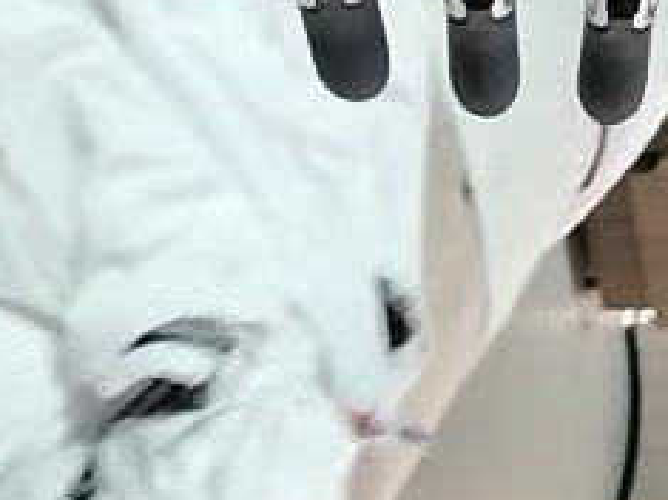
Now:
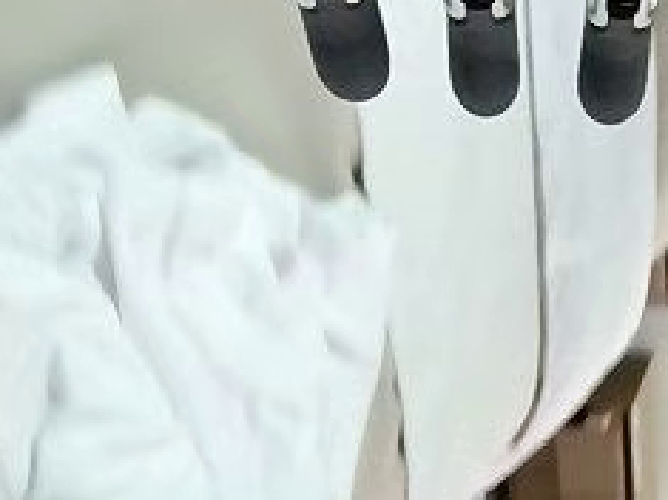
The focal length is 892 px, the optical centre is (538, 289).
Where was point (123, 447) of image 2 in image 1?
[167, 195]
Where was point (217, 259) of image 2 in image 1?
out of view
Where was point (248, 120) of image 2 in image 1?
out of view
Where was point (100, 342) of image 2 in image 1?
[115, 82]
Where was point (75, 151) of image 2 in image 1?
out of view
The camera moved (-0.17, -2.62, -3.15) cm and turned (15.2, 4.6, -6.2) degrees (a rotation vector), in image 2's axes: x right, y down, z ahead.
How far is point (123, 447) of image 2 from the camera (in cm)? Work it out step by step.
Same point in image 1: (167, 195)
Lens distortion: small
Without the rotation = (167, 195) rotated by (-15.2, -4.6, 6.2) degrees = (79, 388)
Shift in y = 388 - 447 = -59 px
Pixels from centre = 388 - 289 = 99 px
Depth = (focal length * move down - pixels from centre * move ahead) / shift = (892 * (-2.62) - 99 * (-3.15)) / (-59) = (-2337.04 - (-311.85)) / (-59) = -2025.19 / (-59) = 34.3 cm
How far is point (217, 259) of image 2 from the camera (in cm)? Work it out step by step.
Same point in image 1: out of view, so can't triangulate
Depth by eye: about 39.0 cm
